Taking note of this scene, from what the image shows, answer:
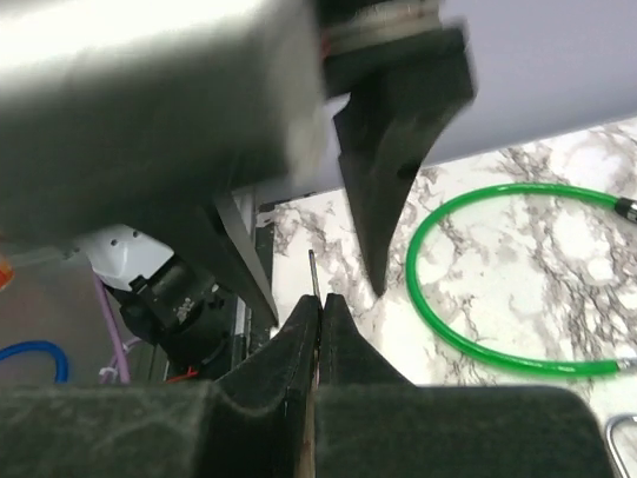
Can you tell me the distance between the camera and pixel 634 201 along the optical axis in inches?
18.85

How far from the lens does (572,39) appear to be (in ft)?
1.975

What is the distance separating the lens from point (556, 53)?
61.4 cm

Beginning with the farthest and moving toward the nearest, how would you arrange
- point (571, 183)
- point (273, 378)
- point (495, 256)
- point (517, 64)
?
point (517, 64) → point (571, 183) → point (495, 256) → point (273, 378)

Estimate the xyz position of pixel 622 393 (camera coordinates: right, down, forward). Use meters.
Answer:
(0.248, 0.127, 0.359)

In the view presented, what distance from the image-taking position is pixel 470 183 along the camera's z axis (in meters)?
0.608

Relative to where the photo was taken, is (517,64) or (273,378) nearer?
(273,378)

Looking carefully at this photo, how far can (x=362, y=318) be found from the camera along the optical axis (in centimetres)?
49.2

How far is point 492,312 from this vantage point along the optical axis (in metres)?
0.451

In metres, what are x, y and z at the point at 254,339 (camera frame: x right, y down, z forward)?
(-0.071, 0.112, 0.519)

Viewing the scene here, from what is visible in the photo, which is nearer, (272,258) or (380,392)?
(380,392)

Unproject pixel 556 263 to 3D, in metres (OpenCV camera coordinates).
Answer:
(0.251, 0.026, 0.473)

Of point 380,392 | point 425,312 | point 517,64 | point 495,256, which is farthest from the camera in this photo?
point 517,64

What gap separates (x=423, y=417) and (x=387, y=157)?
0.109 meters

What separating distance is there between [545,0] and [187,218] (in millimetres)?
616

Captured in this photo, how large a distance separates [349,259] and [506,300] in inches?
7.49

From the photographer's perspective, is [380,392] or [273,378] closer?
[380,392]

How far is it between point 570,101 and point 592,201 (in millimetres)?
218

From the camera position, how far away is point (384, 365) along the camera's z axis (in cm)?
8.8

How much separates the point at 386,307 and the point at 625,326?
0.225m

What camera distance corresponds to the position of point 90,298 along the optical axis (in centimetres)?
63.5

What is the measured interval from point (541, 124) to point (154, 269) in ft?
1.921

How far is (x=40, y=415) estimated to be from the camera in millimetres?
34
